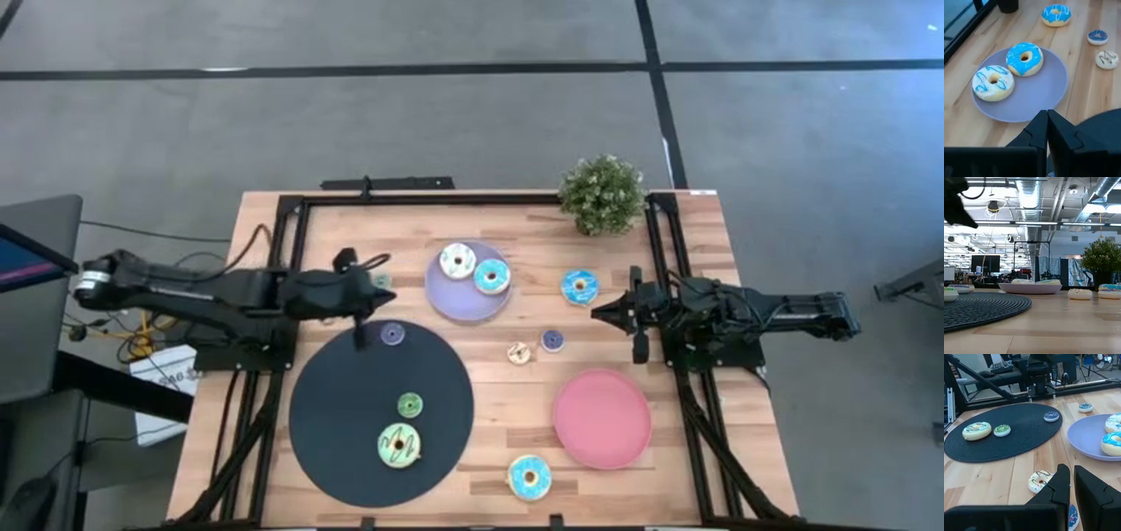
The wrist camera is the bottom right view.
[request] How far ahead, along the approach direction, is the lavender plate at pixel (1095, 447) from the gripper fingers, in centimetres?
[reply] 24.5 centimetres in the pointing direction.
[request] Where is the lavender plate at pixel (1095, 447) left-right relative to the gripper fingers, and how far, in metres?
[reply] Close to 0.080 metres right.
